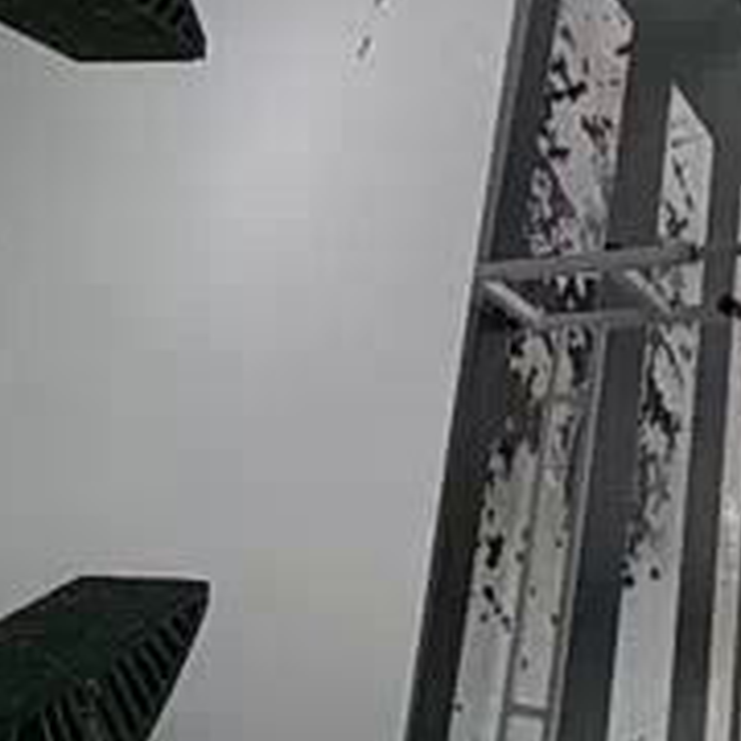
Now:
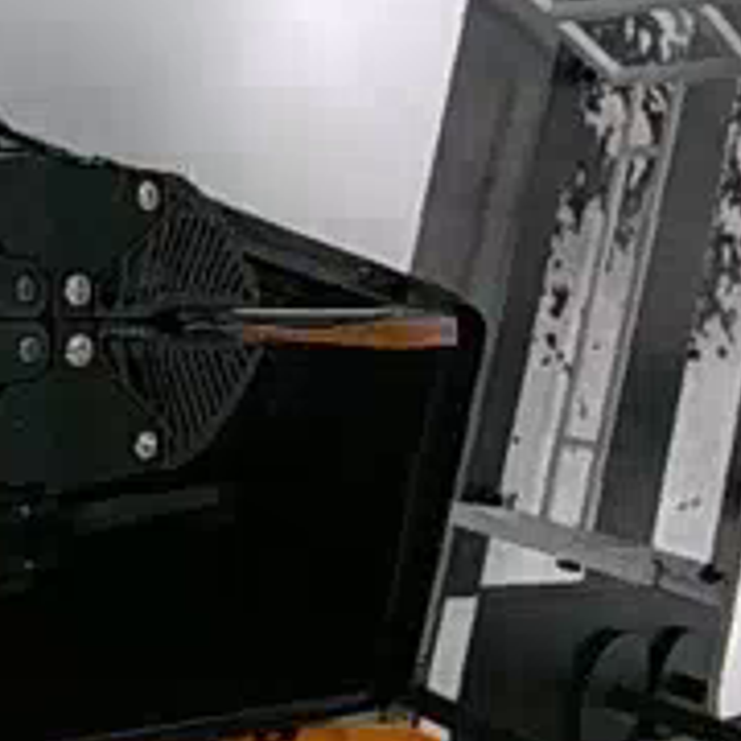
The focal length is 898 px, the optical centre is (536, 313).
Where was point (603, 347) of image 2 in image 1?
[543, 595]
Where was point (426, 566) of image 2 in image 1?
out of view
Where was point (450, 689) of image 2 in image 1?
out of view
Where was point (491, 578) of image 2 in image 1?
out of view
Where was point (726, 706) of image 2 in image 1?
out of view
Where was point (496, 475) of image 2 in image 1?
out of view
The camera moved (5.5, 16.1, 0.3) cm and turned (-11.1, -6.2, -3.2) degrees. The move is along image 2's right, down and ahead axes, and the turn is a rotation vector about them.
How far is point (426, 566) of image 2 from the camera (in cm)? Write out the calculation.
Same point in image 1: out of view, so can't triangulate
Estimated depth ≈ 39.2 cm
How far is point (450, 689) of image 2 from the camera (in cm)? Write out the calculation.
Same point in image 1: out of view, so can't triangulate
Estimated depth ≈ 182.4 cm
